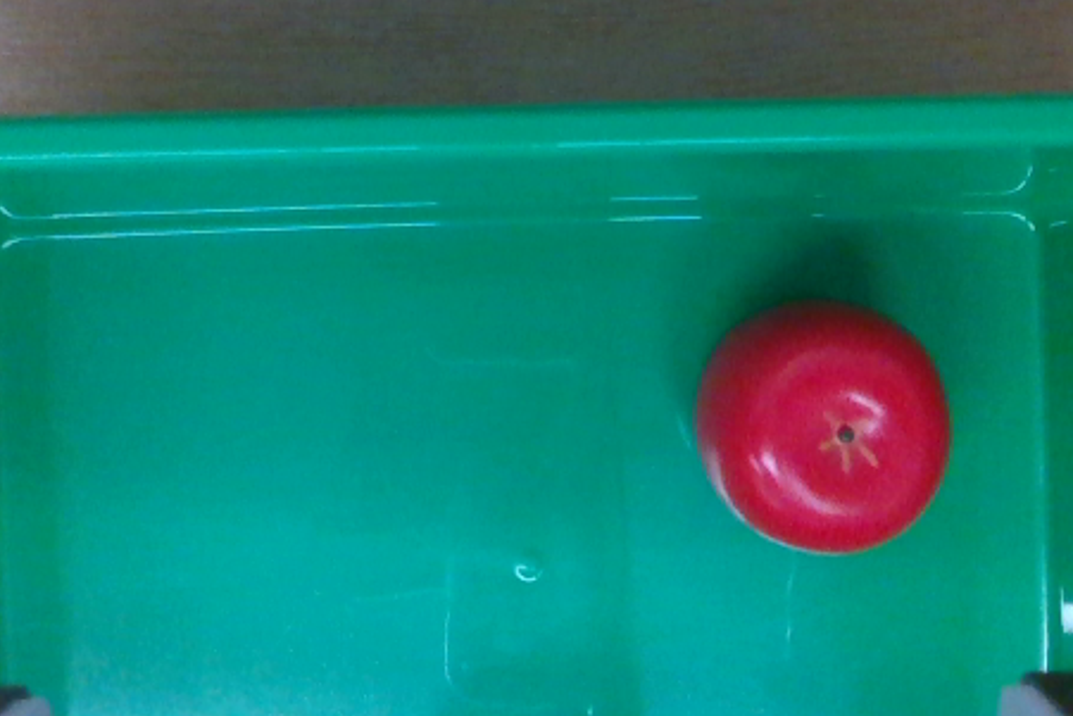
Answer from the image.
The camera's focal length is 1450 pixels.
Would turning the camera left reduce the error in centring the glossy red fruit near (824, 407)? No.
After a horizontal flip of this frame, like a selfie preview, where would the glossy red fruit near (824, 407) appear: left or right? Left.
